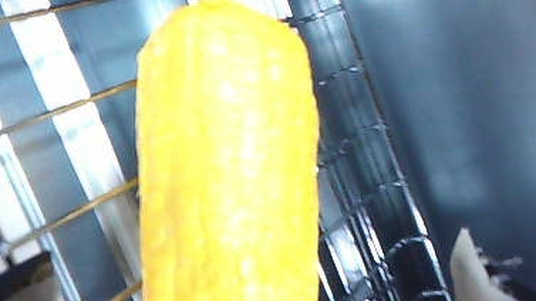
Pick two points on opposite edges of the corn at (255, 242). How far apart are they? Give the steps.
Real size ~ 3.4 cm
Edges: (141, 242), (317, 242)
Apparent size = 317 - 141 = 176 px
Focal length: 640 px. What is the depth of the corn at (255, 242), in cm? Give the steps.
Distance = focal length * real size / apparent size = 640 * 3.4 / 176 = 12.4 cm
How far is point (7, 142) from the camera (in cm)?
19.6
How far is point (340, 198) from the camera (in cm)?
29.6
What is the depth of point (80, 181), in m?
0.203
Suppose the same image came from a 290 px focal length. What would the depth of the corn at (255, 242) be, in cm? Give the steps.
Distance = focal length * real size / apparent size = 290 * 3.4 / 176 = 5.6 cm
